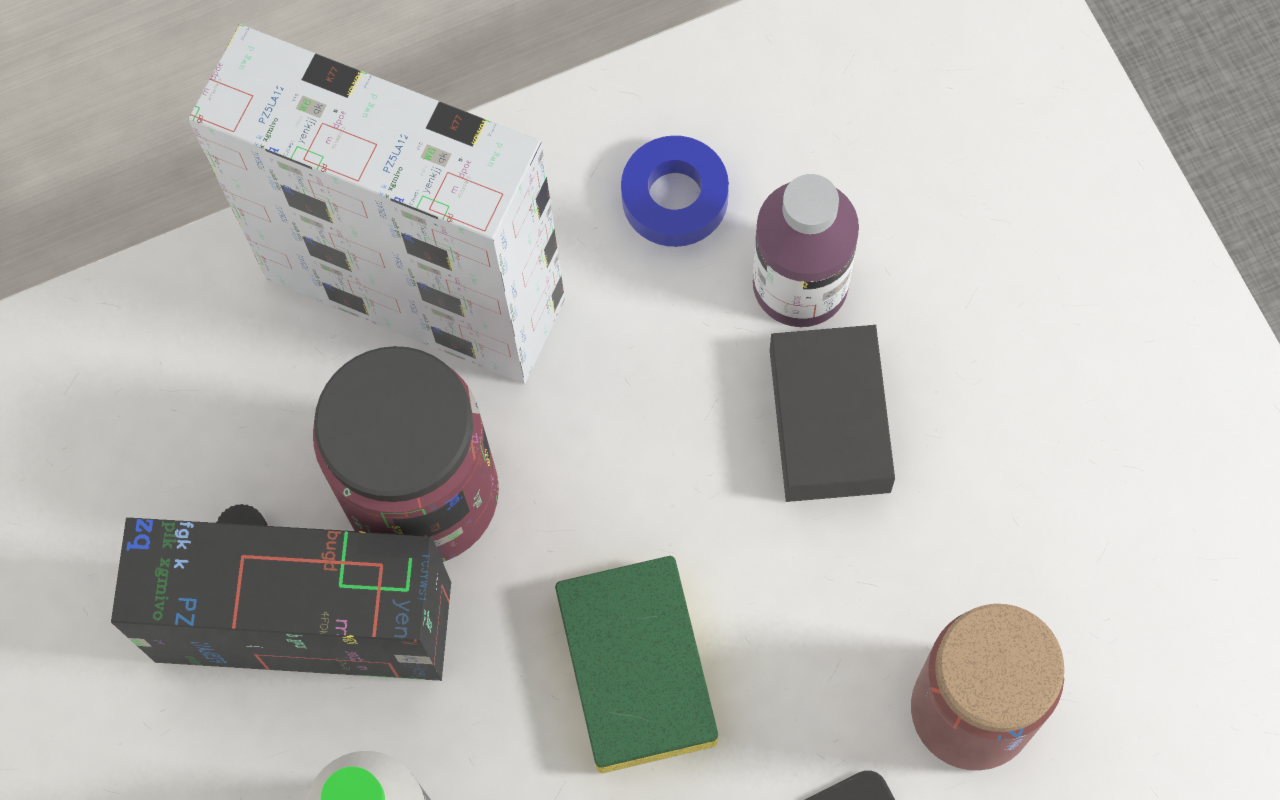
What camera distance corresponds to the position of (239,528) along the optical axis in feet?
3.890

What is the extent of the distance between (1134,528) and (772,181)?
29.6 cm

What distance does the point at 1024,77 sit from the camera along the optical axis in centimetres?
137.3

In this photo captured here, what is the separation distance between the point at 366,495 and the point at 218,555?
89mm

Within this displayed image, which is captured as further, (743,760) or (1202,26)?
(1202,26)

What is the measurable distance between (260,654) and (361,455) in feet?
0.469

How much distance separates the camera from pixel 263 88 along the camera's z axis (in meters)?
1.135

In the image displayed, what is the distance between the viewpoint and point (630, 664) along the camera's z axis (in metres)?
1.237

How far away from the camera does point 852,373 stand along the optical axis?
4.208 ft

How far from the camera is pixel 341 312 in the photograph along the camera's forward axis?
1334 mm

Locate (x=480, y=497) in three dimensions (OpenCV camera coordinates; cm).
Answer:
(-8.7, 5.3, 123.2)

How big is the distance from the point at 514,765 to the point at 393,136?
0.360m

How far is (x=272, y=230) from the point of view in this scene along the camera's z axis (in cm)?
124.5

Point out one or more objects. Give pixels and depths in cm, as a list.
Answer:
- jar (406, 448): 116.0 cm

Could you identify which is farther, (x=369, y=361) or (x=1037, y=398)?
(x=1037, y=398)

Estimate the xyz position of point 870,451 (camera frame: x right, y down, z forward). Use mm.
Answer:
(130, 29, 1268)

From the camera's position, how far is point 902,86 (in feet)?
4.504

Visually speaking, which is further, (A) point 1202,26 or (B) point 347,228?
(A) point 1202,26
